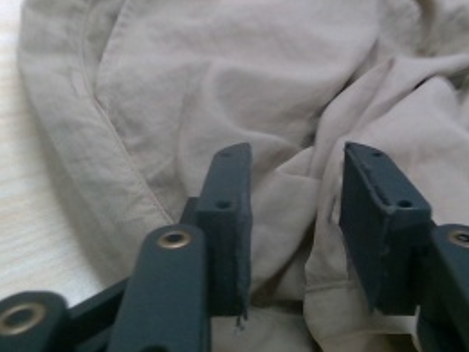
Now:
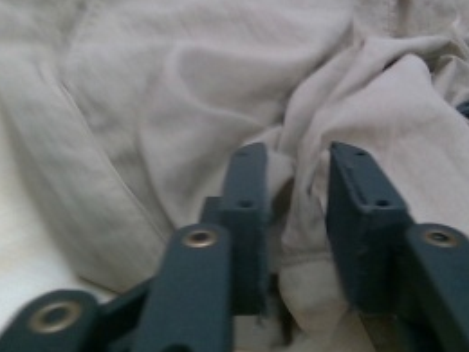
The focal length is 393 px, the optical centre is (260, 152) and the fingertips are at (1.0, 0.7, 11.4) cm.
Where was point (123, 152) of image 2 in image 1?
[160, 174]
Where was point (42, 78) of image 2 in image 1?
[75, 92]
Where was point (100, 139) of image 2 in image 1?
[135, 159]
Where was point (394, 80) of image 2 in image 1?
[418, 104]
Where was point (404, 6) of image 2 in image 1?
[428, 20]
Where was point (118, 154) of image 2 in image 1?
[154, 176]
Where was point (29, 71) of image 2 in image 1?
[62, 84]
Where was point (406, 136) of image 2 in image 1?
[427, 161]
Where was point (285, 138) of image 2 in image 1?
[317, 160]
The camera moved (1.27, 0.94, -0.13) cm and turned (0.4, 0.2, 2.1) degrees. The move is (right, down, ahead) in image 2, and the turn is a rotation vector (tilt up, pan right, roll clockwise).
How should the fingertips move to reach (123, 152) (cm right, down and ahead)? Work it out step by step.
Match in image 1: (160, 174)
Lens distortion: small
Without the rotation = (160, 174) rotated by (-0.4, -0.2, -2.1) degrees = (159, 180)
Parallax in x = 159 - 123 = 36 px
Pixels from centre = 159 - 260 = -101 px
Depth = (focal length · move right - pixels from centre · move ahead) / parallax = (393 · 1.27 - (-101) · (-0.13)) / 36 = (499.11 - 13.13) / 36 = 485.98 / 36 = 13.5 cm
Right of the camera = (x - centre x) · depth / focal length = (123 - 260) · 13.5 / 393 = -4.7 cm
Down from the camera = (y - centre y) · depth / focal length = (152 - 152) · 13.5 / 393 = 0.0 cm
From the fingertips = (right, down, depth) - fingertips = (-4.7, 0.0, 13.5) - (1.0, 0.7, 11.4) = (-5.7, -0.7, 2.1) cm
Between the fingers? no
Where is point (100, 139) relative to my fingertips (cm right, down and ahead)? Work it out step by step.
Match in image 1: (135, 159)
Lens distortion: small
Without the rotation = (135, 159) rotated by (-0.4, -0.2, -2.1) degrees = (134, 166)
Parallax in x = 134 - 100 = 34 px
Pixels from centre = 134 - 260 = -126 px
Depth = (focal length · move right - pixels from centre · move ahead) / parallax = (393 · 1.27 - (-126) · (-0.13)) / 34 = (499.11 - 16.38) / 34 = 482.73 / 34 = 14.2 cm
Right of the camera = (x - centre x) · depth / focal length = (100 - 260) · 14.2 / 393 = -5.8 cm
Down from the camera = (y - centre y) · depth / focal length = (139 - 152) · 14.2 / 393 = -0.5 cm
From the fingertips = (right, down, depth) - fingertips = (-5.8, -0.5, 14.2) - (1.0, 0.7, 11.4) = (-6.8, -1.2, 2.8) cm
Between the fingers? no
